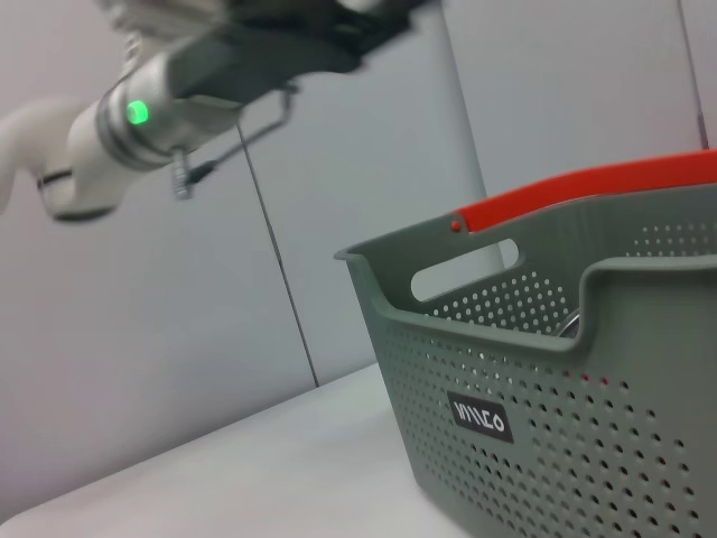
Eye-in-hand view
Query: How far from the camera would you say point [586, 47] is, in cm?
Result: 65.3 cm
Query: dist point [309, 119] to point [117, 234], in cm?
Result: 26.8 cm
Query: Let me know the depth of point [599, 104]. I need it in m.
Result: 0.658 m
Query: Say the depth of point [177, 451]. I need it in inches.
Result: 31.1 in
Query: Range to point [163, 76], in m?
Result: 0.475 m
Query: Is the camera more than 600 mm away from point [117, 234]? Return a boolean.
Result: true
